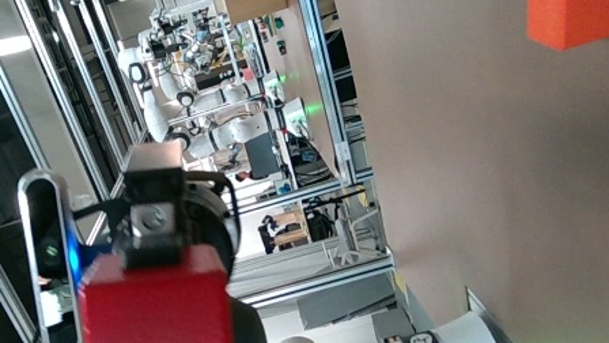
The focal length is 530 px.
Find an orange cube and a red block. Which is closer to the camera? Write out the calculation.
Orange cube: at (574, 3), depth ≈ 40.1 cm
Red block: at (158, 323), depth ≈ 23.4 cm
Compare the depths: 23.4 < 40.1
Answer: red block
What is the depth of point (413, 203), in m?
1.176
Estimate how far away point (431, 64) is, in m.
0.836
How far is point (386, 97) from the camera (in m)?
1.153
